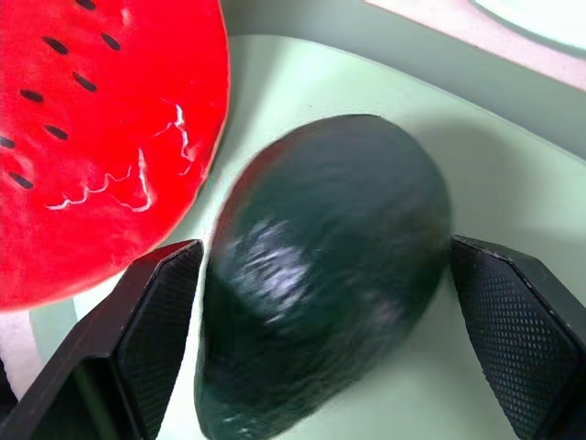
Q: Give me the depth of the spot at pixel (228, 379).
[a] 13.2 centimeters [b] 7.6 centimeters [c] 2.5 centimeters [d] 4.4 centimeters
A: [b]
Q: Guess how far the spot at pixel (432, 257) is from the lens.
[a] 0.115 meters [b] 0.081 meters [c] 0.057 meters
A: [b]
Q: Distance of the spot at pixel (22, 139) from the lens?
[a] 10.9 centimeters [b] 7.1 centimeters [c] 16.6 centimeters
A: [a]
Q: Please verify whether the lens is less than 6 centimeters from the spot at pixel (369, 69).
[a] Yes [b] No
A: [b]
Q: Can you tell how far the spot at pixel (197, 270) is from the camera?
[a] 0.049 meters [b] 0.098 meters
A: [b]
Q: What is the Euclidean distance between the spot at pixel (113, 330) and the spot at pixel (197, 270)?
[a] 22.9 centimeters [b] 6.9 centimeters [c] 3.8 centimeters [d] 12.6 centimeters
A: [c]
